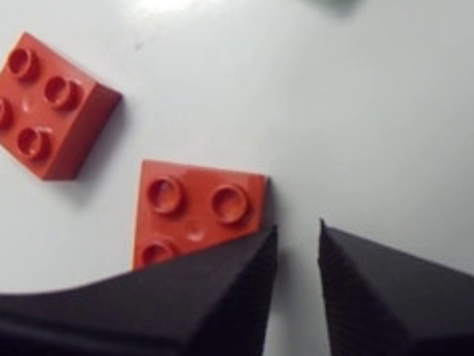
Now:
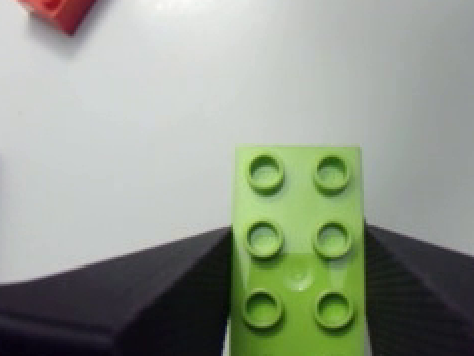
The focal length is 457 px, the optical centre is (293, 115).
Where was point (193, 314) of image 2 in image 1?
on the gripper
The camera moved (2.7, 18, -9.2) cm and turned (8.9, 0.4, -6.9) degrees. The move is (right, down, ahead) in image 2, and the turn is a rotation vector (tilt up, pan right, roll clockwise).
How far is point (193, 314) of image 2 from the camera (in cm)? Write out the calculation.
Same point in image 1: it moves with the camera, so can't triangulate
Depth ≈ 7.2 cm
